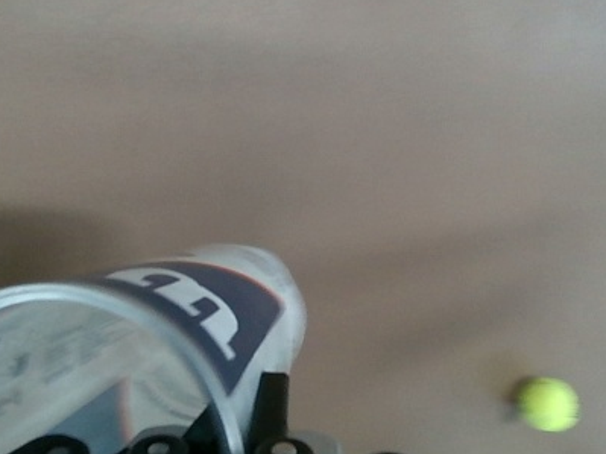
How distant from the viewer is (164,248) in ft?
1.381

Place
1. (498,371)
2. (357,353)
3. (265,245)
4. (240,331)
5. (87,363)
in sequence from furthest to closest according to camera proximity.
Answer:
1. (498,371)
2. (357,353)
3. (265,245)
4. (87,363)
5. (240,331)

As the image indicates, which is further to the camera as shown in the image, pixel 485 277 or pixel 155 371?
pixel 485 277

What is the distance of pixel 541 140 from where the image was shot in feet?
2.199

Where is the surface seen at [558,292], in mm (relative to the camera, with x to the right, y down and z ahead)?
(343, 88, 802)

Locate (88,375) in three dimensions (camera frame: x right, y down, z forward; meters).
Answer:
(-0.073, 0.050, 0.199)

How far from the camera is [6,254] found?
35.6 cm

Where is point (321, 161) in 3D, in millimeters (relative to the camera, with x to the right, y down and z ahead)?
(15, -54, 485)

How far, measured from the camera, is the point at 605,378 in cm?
99.2

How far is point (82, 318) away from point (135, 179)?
214 millimetres

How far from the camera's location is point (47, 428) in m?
0.181

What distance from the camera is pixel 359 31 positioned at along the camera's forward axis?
18.40 inches

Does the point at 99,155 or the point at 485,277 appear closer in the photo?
the point at 99,155

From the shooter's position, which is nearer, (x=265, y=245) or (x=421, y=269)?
(x=265, y=245)

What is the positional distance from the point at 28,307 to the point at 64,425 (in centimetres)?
5.1

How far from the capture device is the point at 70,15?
1.105ft

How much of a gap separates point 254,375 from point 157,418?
7.4cm

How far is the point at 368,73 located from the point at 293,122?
0.083 meters

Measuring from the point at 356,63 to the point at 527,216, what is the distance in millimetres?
337

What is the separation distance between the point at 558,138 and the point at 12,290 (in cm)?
67.7

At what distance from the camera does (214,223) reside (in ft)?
1.447

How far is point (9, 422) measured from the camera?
0.547 feet

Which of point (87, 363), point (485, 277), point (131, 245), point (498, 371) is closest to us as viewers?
point (87, 363)
